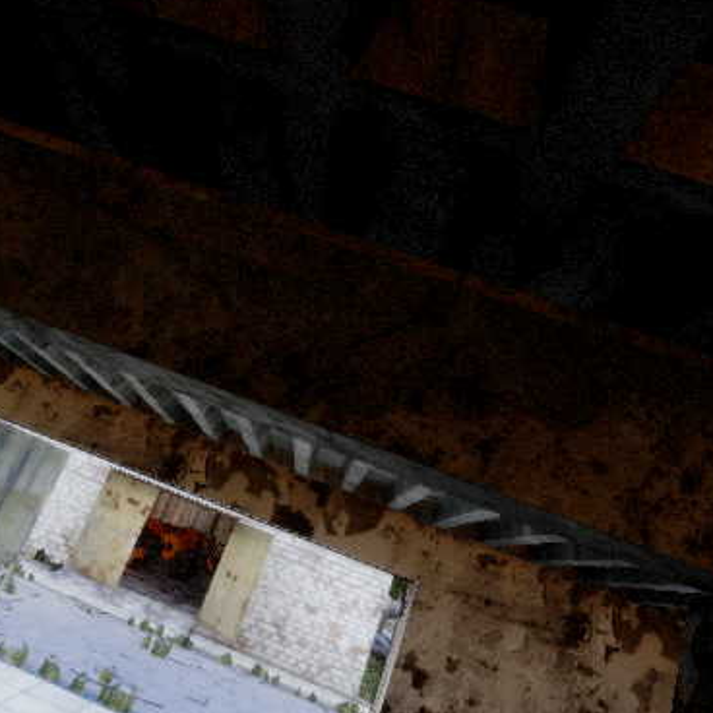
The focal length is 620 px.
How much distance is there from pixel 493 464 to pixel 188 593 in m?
32.1

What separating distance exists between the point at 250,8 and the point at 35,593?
68.5 ft

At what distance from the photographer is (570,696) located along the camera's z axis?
21.3 feet

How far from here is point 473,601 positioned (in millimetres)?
6683

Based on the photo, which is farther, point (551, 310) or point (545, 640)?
point (545, 640)

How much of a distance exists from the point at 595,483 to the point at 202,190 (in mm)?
1113

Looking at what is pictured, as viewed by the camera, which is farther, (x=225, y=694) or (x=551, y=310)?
(x=225, y=694)

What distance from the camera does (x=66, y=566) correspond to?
76.3ft

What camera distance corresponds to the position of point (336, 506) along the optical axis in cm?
684

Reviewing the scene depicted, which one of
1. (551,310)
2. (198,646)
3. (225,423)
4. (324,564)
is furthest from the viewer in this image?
(324,564)

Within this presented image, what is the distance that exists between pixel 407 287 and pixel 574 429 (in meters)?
0.49

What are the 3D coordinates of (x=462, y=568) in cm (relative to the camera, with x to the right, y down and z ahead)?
(109, 225, 678)

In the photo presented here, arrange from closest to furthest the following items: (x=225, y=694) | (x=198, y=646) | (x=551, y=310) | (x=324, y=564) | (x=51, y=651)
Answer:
1. (x=551, y=310)
2. (x=51, y=651)
3. (x=225, y=694)
4. (x=198, y=646)
5. (x=324, y=564)

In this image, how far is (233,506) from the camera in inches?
265

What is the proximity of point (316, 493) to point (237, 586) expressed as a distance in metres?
17.7

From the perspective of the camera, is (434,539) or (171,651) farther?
(171,651)

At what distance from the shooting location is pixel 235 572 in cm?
2310

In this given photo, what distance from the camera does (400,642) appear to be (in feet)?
21.4

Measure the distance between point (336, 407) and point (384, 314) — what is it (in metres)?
0.25

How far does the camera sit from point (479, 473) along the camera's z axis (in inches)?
57.3

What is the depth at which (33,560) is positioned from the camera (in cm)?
2295

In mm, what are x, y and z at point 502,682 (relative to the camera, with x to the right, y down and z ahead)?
(1432, 3272, 6472)

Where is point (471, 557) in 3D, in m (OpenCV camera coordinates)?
(1.19, 2.14, 6.82)
